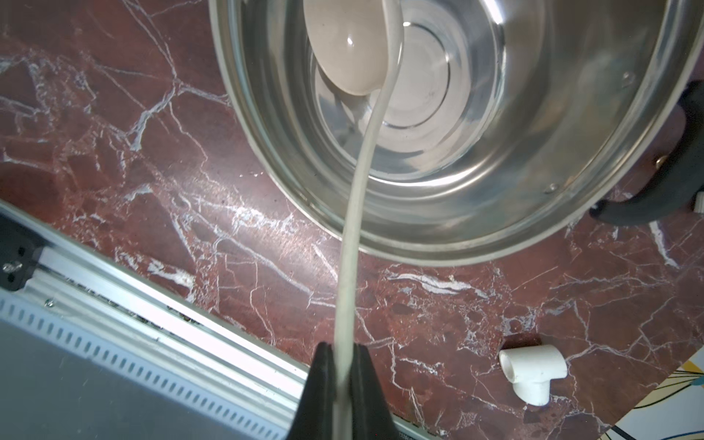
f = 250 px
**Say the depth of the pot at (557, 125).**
It's roughly 18.6 cm from the lens.

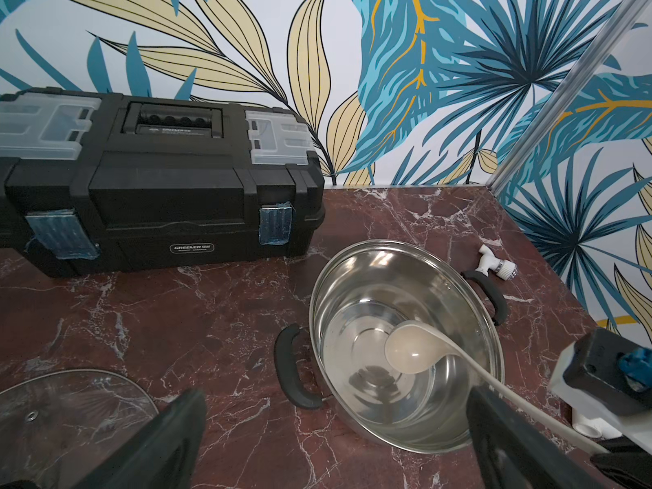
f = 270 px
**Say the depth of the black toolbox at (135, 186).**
It's roughly 33.0 cm from the lens.

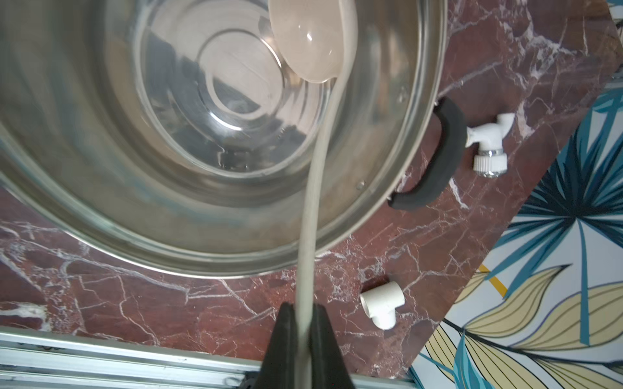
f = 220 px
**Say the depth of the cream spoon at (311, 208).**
It's roughly 10.1 cm from the lens.

